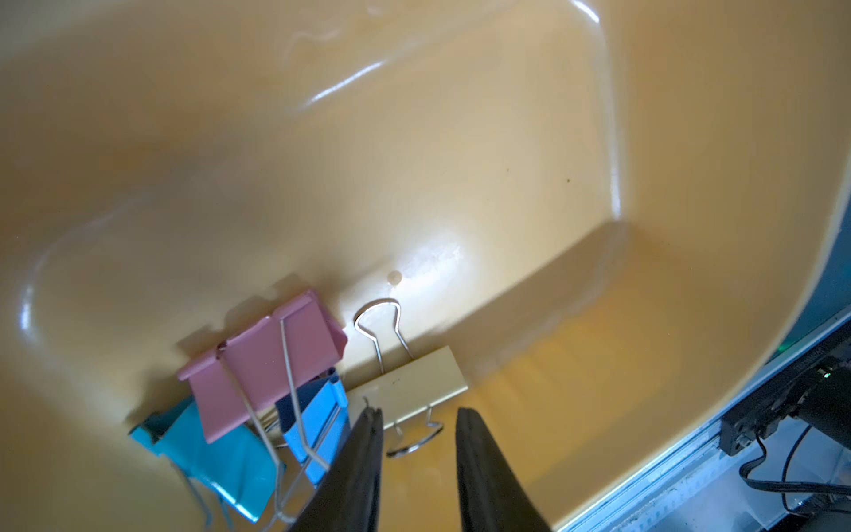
you need to point at the blue clip near (232, 464) - up or down in your camera picture?
down

you need to point at the pink binder clip near (252, 351) - up or down in your camera picture?
up

Give me the side offset to the blue clip near (232, 464), measured from the fingertips. Use mm.
71 millimeters to the left

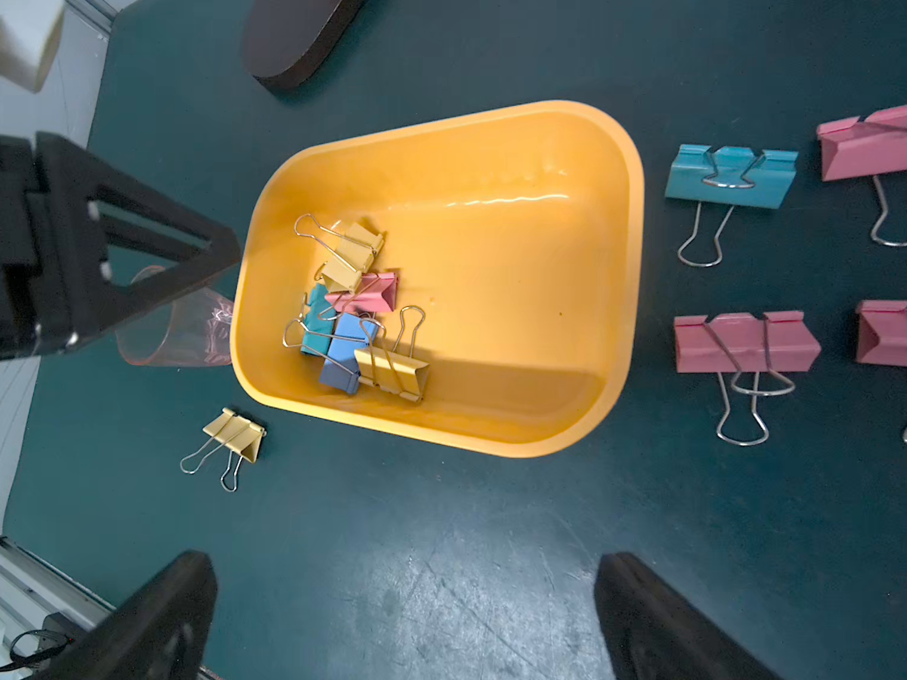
you need to point at the pink clip near (851, 152) - up or down in your camera picture?
up

Give me the side offset to the yellow binder clip near (231, 430), measured from the fingertips. Use mm.
144 millimeters to the left

